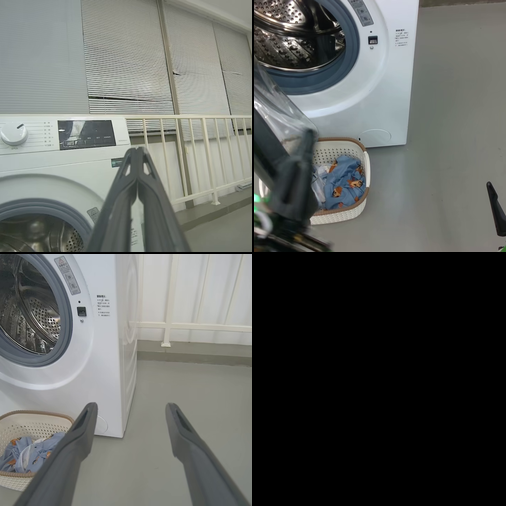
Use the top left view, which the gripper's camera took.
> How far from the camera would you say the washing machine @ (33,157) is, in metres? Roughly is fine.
around 0.43m
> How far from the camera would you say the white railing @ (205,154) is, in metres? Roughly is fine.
around 1.68m
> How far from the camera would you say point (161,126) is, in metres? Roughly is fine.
around 1.52m
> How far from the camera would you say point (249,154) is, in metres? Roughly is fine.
around 1.85m
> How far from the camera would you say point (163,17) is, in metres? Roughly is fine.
around 1.80m
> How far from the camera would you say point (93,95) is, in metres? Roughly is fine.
around 1.38m
